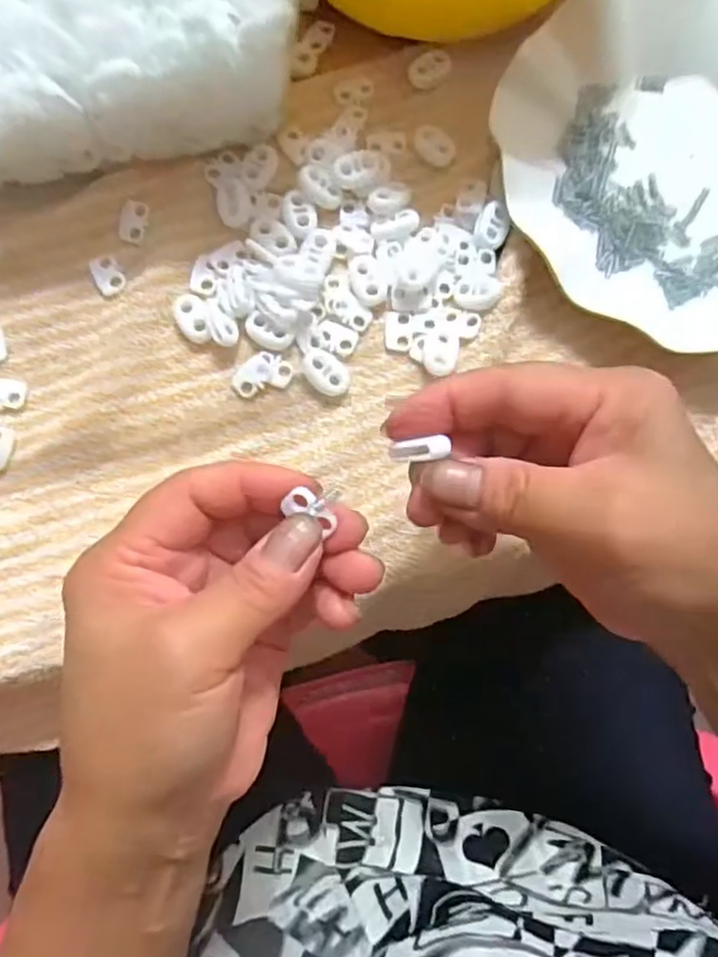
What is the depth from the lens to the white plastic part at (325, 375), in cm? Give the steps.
Opposite edges: (325, 350), (325, 397)
True span across the line of sight ≈ 2.0 cm
Span in pixels = 397 - 350 = 47 px
Focal length ≈ 660 px
Depth = focal length × true span / span in pixels = 660 × 2.0 / 47 = 28.1 cm
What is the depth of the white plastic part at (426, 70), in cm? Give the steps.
Opposite edges: (407, 70), (450, 70)
True span across the line of sight ≈ 2.1 cm
Span in pixels = 450 - 407 = 43 px
Depth = focal length × true span / span in pixels = 660 × 2.1 / 43 = 32.2 cm
